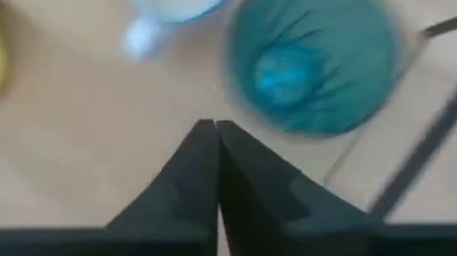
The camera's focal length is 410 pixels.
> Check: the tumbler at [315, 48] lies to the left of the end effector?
No
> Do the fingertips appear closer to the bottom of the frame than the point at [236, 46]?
Yes.
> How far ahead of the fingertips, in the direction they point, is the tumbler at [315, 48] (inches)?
The fingertips would draw level with the tumbler at [315, 48] after a forward move of 10.5 inches.
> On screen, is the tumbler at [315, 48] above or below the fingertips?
In the camera image, the tumbler at [315, 48] is above the fingertips.
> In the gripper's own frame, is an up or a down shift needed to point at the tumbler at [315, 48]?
For pointing at the tumbler at [315, 48], the required vertical shift in the end effector's frame is down.
